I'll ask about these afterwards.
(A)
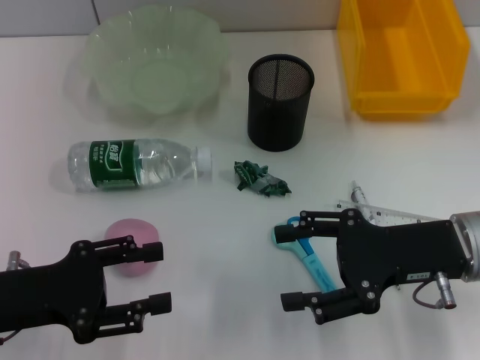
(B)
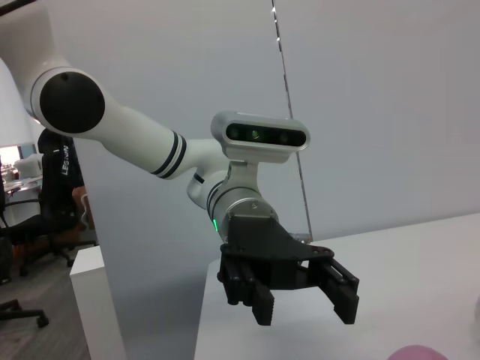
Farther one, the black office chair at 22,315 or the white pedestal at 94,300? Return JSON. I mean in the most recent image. {"estimate": "black office chair"}
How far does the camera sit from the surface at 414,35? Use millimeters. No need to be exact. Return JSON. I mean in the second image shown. {"estimate_mm": 776}
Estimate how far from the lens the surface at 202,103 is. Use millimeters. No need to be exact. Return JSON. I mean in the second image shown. {"estimate_mm": 781}
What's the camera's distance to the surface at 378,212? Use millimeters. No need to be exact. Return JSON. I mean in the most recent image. {"estimate_mm": 828}
